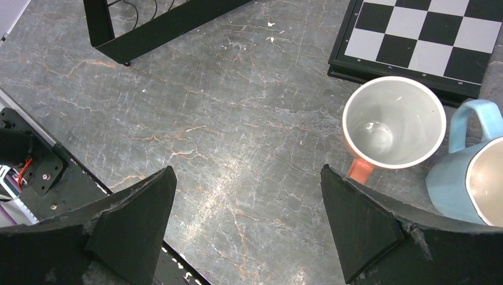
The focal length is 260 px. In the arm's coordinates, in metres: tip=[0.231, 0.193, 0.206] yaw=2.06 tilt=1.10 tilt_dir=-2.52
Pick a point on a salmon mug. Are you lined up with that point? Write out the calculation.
Salmon mug: pixel (393, 114)
Spot straight below the gripper: (287, 184)
Error right in the picture ≈ 0.123 m
Error up in the picture ≈ 0.073 m
Picture right, in the arm's axes = (cos(yaw), sin(yaw)) = (cos(2.06), sin(2.06)) = (-0.470, 0.883)
Picture up, in the arm's axes = (-sin(yaw), cos(yaw)) = (-0.883, -0.470)
Move = error right · picture right + error up · picture up = 0.123 · (-0.470, 0.883) + 0.073 · (-0.883, -0.470) = (-0.122, 0.074) m
Target = tip + move = (0.231, 0.193) + (-0.122, 0.074) = (0.109, 0.267) m
Length of the move = √((-0.122)² + 0.074²) = 0.143 m
Lined up (within 0.02 m)? 0.143 ≥ 0.02, so no
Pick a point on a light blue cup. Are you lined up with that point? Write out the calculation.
Light blue cup: pixel (465, 176)
Spot straight below the gripper: (287, 184)
Error right in the picture ≈ 0.149 m
Error up in the picture ≈ 0.000 m
Picture right, in the arm's axes = (cos(yaw), sin(yaw)) = (cos(2.06), sin(2.06)) = (-0.470, 0.883)
Picture up, in the arm's axes = (-sin(yaw), cos(yaw)) = (-0.883, -0.470)
Move = error right · picture right + error up · picture up = 0.149 · (-0.470, 0.883) + 0.000 · (-0.883, -0.470) = (-0.070, 0.132) m
Target = tip + move = (0.231, 0.193) + (-0.070, 0.132) = (0.161, 0.325) m
Length of the move = √((-0.070)² + 0.132²) = 0.149 m
Lined up (within 0.02 m)? 0.149 ≥ 0.02, so no
